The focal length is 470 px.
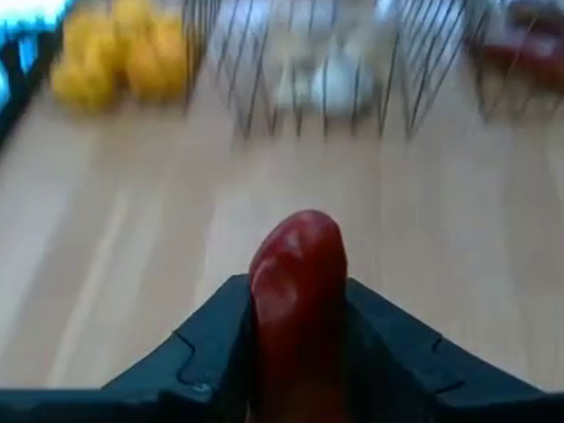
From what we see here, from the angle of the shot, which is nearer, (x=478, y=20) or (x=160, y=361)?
(x=160, y=361)

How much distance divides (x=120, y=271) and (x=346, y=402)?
0.998 feet

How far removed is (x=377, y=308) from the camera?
90mm

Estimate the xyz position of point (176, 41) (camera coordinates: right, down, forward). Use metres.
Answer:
(-0.109, -0.174, 0.471)

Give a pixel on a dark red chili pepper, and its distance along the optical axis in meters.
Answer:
(292,311), 0.087 meters

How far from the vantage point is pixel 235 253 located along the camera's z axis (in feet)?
1.21

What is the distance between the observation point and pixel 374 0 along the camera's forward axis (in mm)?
554

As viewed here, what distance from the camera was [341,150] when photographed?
0.42 m

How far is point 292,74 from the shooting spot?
0.47 meters

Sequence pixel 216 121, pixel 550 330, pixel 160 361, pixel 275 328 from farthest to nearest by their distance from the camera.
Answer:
pixel 216 121 > pixel 550 330 > pixel 275 328 > pixel 160 361

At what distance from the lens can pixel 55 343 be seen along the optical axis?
13.09 inches

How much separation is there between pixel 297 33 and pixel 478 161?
0.22 meters

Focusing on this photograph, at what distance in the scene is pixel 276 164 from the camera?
1.372ft

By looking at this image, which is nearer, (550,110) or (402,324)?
(402,324)

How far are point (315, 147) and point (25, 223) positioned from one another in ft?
0.88

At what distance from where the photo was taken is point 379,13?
21.20 inches

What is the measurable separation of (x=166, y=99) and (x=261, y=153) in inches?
5.17

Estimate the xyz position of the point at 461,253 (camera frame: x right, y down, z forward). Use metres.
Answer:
(0.132, 0.032, 0.354)
